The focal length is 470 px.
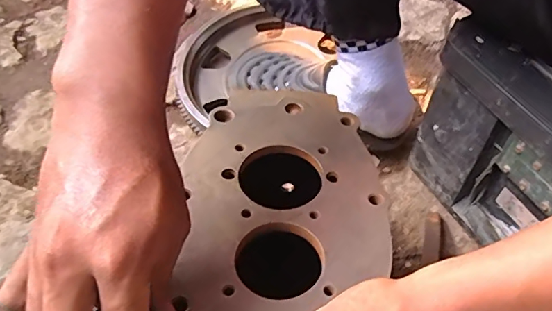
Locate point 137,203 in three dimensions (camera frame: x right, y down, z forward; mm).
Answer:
(-69, 25, 248)

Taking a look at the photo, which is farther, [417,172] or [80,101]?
[417,172]

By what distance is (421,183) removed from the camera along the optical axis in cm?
64.7

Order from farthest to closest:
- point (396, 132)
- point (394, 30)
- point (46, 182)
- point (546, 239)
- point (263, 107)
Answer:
point (396, 132), point (394, 30), point (263, 107), point (46, 182), point (546, 239)

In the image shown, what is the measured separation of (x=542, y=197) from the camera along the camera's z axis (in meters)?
0.450

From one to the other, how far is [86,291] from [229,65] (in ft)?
1.980

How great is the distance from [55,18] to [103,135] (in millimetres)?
805

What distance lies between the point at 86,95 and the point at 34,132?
1.860ft

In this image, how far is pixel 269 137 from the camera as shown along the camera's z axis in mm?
414

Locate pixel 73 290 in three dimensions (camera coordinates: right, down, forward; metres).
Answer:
(-0.096, 0.066, 0.238)

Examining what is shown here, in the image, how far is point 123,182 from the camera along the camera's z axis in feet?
0.823

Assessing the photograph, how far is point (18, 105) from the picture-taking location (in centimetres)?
81.2

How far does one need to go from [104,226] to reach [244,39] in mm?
636

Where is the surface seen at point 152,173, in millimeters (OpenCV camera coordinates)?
(-65, 10, 261)

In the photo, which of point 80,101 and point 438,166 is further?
point 438,166

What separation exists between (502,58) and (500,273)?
0.294 m

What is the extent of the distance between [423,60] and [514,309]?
668 millimetres

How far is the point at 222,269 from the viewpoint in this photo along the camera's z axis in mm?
322

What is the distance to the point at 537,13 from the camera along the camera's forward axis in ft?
1.306

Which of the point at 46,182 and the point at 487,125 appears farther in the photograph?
the point at 487,125

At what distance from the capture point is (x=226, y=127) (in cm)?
41.8

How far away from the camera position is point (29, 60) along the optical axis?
34.75 inches

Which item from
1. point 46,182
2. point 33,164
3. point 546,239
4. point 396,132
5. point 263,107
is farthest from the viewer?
point 33,164
